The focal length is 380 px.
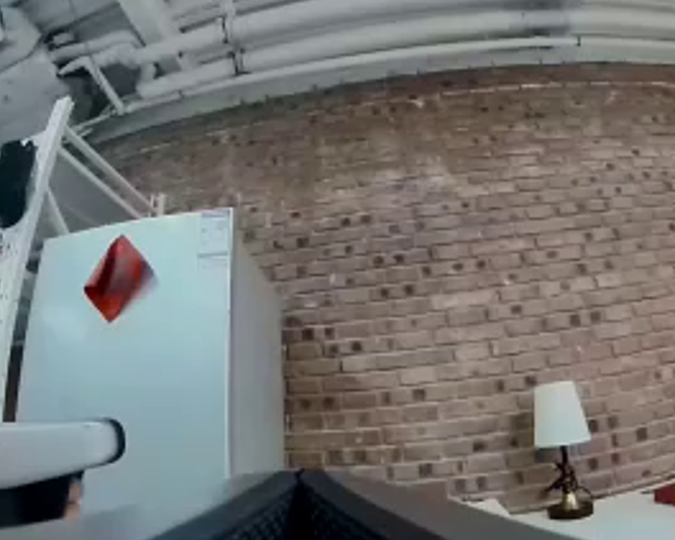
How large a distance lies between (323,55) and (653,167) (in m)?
1.466

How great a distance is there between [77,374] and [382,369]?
88.7 centimetres

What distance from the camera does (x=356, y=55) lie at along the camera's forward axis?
153.0 cm

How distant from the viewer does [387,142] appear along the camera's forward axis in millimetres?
1573

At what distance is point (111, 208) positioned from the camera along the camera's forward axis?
50.81 inches

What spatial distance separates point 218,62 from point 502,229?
1.348 meters

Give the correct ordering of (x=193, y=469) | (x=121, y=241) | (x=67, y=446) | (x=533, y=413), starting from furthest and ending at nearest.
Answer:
(x=533, y=413) > (x=121, y=241) > (x=193, y=469) > (x=67, y=446)

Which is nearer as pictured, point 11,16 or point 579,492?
point 579,492

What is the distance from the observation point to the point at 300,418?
3.950 feet

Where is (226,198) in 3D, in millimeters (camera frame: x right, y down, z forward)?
(-469, -308, 1579)

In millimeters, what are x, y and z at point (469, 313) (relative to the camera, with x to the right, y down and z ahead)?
(445, 144, 1265)

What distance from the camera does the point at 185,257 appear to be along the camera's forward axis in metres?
0.759

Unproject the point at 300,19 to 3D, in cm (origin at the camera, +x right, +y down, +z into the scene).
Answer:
(-13.1, -97.1, 134.8)

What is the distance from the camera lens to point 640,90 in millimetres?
1525

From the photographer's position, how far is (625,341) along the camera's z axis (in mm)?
1150

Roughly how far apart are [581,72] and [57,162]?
2220 millimetres

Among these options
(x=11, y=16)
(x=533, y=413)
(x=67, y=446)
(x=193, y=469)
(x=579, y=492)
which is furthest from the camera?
(x=11, y=16)

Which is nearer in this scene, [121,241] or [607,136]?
[121,241]

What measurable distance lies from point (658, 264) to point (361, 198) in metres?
1.161

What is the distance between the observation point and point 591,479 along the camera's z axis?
1.006 m

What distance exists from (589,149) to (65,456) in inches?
72.92

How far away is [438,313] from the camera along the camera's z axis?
1.279m

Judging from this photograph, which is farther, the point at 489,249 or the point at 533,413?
the point at 489,249
